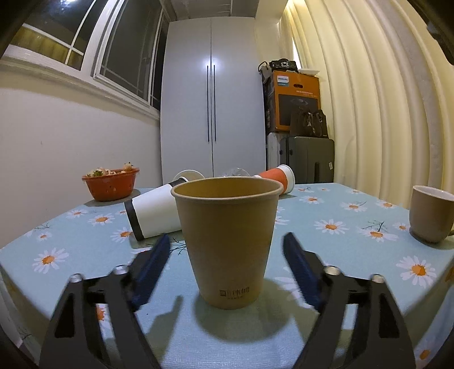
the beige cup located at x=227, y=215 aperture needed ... 53 mm
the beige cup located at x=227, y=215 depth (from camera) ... 81 mm
